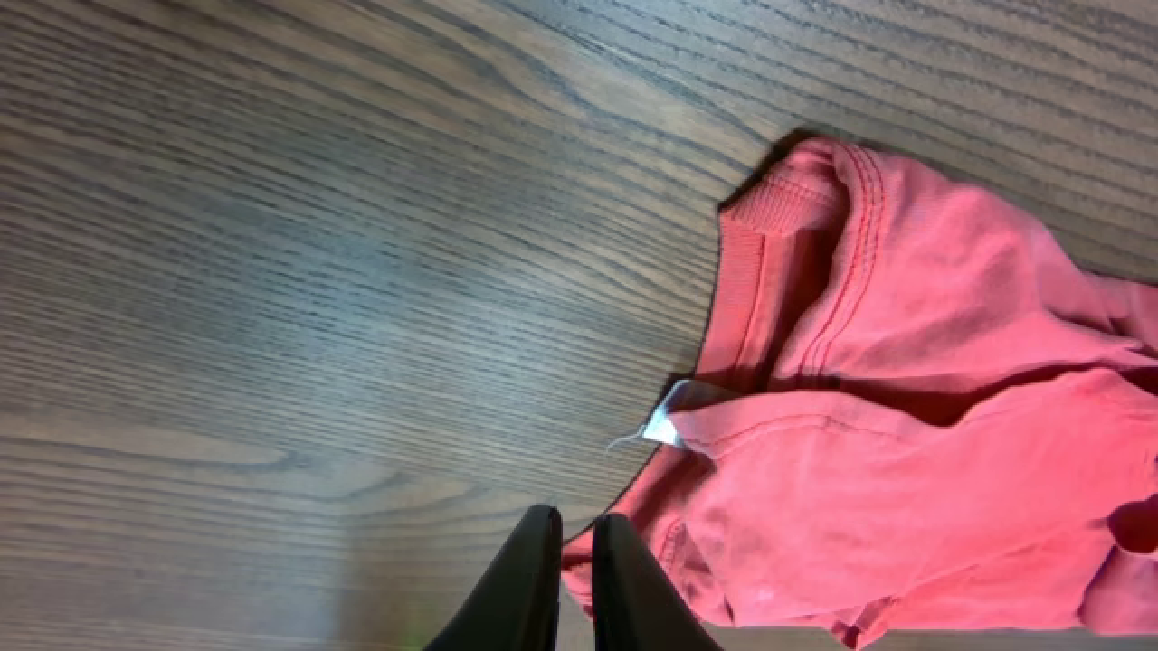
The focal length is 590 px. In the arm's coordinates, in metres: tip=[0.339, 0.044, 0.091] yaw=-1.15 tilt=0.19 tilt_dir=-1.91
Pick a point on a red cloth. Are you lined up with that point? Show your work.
Red cloth: at (907, 494)
Where the gripper would land: (532, 257)
Offset right in the image ≈ 0.156 m
Offset up in the image ≈ -0.117 m
Image right, in the arm's axes = (cos(yaw), sin(yaw)) = (cos(-1.15), sin(-1.15)) = (0.408, -0.913)
Image up, in the arm's axes = (-sin(yaw), cos(yaw)) = (0.913, 0.408)
Move = offset right × image right + offset up × image up = 0.156 × (0.408, -0.913) + (-0.117) × (0.913, 0.408) = (-0.043, -0.190) m
Target = tip + move = (0.339, 0.044) + (-0.043, -0.190) = (0.296, -0.146) m
Length of the move = √((-0.043)² + (-0.190)²) = 0.195 m
Lined up (within 0.02 m)? 0.195 ≥ 0.02, so no
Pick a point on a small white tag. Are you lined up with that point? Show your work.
Small white tag: at (693, 395)
Where the gripper would land: (532, 257)
Offset right in the image ≈ 0.056 m
Offset up in the image ≈ -0.057 m
Image right, in the arm's axes = (cos(yaw), sin(yaw)) = (cos(-1.15), sin(-1.15)) = (0.408, -0.913)
Image up, in the arm's axes = (-sin(yaw), cos(yaw)) = (0.913, 0.408)
Move = offset right × image right + offset up × image up = 0.056 × (0.408, -0.913) + (-0.057) × (0.913, 0.408) = (-0.029, -0.074) m
Target = tip + move = (0.339, 0.044) + (-0.029, -0.074) = (0.310, -0.030) m
Length of the move = √((-0.029)² + (-0.074)²) = 0.079 m
Lined up (within 0.02 m)? 0.079 ≥ 0.02, so no
